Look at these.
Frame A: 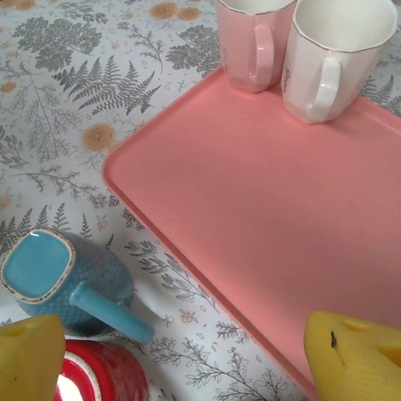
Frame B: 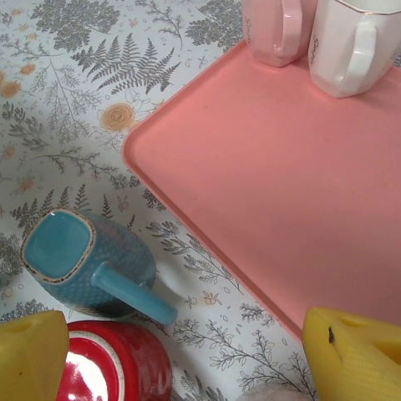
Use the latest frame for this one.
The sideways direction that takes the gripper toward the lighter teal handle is left.
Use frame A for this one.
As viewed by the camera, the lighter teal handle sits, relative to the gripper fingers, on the left.
